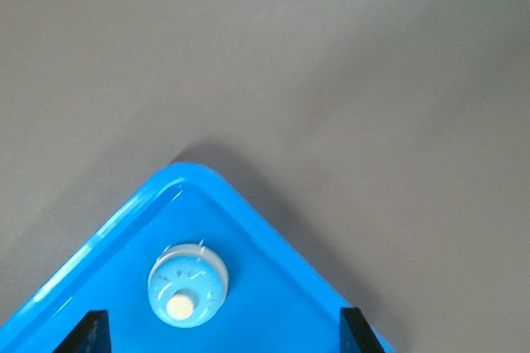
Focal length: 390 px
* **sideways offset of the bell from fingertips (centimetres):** 3.5 to the left
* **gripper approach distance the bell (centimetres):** 12.2
